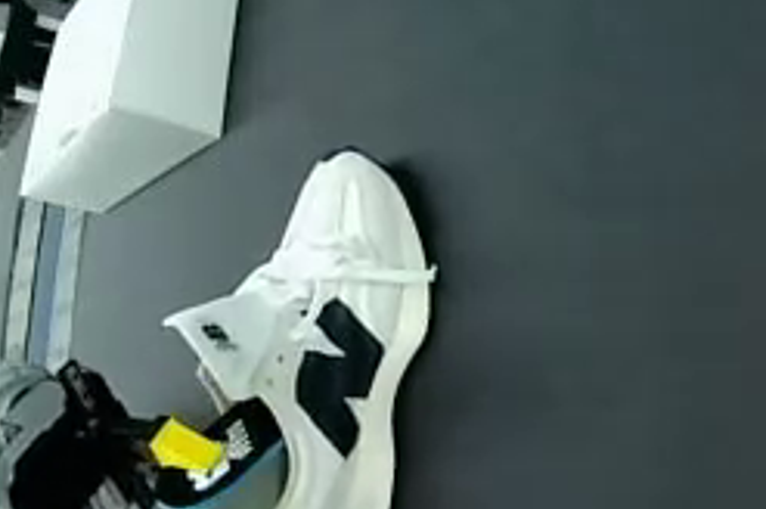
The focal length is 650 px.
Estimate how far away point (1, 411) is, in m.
0.457
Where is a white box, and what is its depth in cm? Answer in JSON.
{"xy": [131, 100], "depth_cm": 62.1}
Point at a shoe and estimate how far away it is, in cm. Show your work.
Pixel: (317, 336)
Endpoints: (203, 371), (418, 344)
Apparent span = sqrt((418 - 203)^2 + (371 - 344)^2) = 217 px
Physical span: about 14.2 cm
Depth = focal length * physical span / apparent span = 650 * 14.2 / 217 = 42.5 cm
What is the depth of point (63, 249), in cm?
114.5
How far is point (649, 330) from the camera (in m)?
0.317
